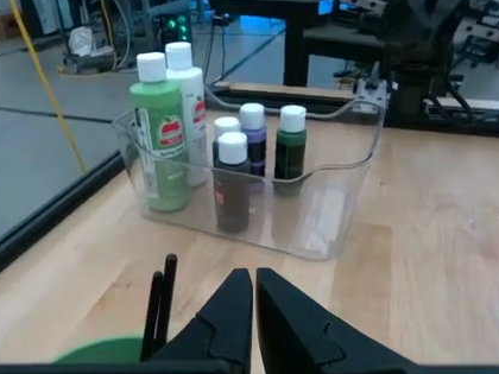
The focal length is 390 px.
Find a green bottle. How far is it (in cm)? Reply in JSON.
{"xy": [156, 95], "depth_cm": 36.5}
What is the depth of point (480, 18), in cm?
39.6
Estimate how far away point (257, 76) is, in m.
3.255
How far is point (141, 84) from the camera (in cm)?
37.4
